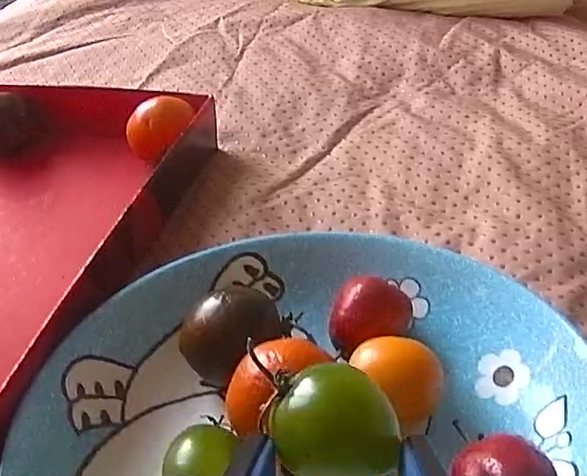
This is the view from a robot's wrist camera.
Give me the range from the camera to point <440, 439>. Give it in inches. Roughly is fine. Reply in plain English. Point <440, 439> lies at roughly 9 inches from the camera.
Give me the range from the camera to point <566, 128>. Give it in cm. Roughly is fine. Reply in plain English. Point <566, 128> is at a depth of 34 centimeters.
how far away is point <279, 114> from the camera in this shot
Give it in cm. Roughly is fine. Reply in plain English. The camera sees point <279, 114> at a depth of 39 centimeters.
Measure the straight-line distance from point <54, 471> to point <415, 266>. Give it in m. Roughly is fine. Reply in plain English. The vector from point <54, 471> to point <415, 266> has a length of 0.16 meters.
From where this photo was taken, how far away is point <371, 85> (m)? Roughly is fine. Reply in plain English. The distance from the camera to point <371, 85> is 0.40 meters.
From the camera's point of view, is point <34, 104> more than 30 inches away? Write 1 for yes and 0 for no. 0
